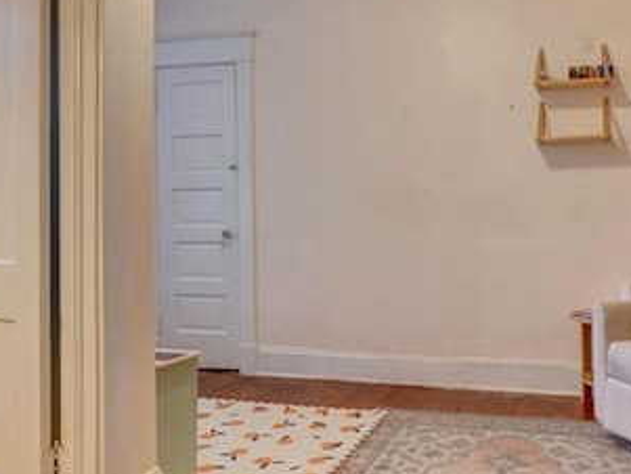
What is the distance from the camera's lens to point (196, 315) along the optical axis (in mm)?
4113

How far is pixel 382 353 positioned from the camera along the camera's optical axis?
3607 millimetres

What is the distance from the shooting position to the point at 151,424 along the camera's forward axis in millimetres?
2111

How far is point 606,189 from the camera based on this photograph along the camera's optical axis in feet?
9.87

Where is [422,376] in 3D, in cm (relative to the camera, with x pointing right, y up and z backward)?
(64, -80, -349)

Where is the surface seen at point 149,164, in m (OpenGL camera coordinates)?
(-0.50, 0.24, -2.06)

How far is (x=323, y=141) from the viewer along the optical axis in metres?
3.69

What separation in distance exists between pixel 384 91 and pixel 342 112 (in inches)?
11.3

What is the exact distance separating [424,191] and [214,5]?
70.6 inches

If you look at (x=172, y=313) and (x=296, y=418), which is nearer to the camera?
(x=296, y=418)

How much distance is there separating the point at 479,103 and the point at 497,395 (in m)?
1.62

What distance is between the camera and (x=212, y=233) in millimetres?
4057

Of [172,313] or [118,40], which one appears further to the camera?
[172,313]

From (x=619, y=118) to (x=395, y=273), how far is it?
1538 millimetres

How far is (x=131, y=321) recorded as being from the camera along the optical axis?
2.00 metres

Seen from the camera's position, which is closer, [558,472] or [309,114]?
[558,472]

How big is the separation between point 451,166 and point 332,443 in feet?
5.30

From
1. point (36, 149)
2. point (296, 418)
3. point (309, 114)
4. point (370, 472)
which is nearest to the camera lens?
point (36, 149)

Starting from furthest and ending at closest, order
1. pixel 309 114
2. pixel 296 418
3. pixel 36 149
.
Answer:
1. pixel 309 114
2. pixel 296 418
3. pixel 36 149

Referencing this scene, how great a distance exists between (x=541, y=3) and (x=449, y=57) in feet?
1.93

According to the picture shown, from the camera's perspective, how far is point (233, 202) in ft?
13.1

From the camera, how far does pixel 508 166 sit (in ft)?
10.6

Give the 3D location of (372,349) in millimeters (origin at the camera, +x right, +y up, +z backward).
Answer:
(360, -661, -3636)
